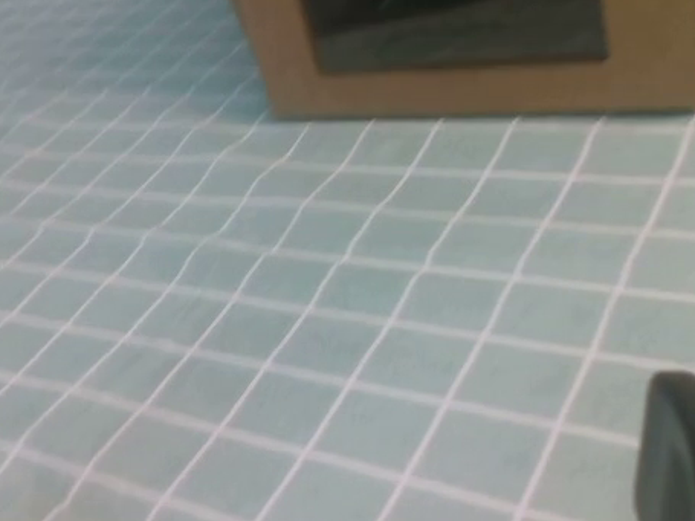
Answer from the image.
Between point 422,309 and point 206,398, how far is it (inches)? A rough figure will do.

4 in

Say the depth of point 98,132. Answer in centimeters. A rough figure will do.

69 cm

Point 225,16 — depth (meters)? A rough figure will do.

0.80 m

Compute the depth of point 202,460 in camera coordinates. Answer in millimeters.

394 mm

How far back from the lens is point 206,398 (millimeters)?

424 mm

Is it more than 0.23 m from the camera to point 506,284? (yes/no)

yes

